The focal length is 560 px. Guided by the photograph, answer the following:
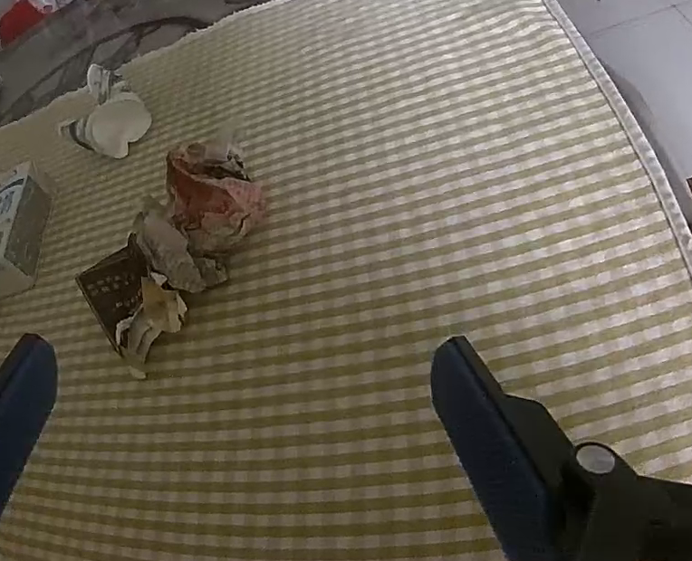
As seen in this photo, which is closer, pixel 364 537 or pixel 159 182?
pixel 364 537

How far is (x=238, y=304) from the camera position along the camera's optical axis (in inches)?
11.28

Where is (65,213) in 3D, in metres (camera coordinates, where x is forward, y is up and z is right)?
(0.397, 0.049, -0.219)

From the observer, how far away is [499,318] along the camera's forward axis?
0.230m

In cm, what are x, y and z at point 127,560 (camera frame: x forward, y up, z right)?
(22.8, -13.8, -9.6)

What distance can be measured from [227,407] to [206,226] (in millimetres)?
94

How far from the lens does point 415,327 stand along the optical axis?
9.60 inches

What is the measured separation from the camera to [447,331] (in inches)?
9.32

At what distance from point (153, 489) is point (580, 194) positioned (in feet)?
0.795

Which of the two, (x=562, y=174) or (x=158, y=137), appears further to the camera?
(x=158, y=137)

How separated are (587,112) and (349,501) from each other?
0.216 metres

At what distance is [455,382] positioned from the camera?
0.354ft

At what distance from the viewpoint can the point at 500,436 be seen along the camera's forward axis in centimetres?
9.0

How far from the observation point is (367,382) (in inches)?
9.39

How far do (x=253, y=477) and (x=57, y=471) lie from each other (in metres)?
0.125

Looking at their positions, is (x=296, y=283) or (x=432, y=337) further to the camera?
(x=296, y=283)

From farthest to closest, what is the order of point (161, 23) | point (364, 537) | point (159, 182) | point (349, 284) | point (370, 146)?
point (161, 23) > point (159, 182) > point (370, 146) > point (349, 284) > point (364, 537)

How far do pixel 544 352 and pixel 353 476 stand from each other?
9.0cm

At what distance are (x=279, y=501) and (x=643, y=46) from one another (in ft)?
4.765

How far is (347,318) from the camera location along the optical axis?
0.849 ft

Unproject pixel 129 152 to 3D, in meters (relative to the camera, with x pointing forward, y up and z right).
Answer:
(0.404, 0.099, -0.168)

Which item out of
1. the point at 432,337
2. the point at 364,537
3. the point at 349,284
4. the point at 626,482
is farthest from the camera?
the point at 349,284

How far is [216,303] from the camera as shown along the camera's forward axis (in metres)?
0.292
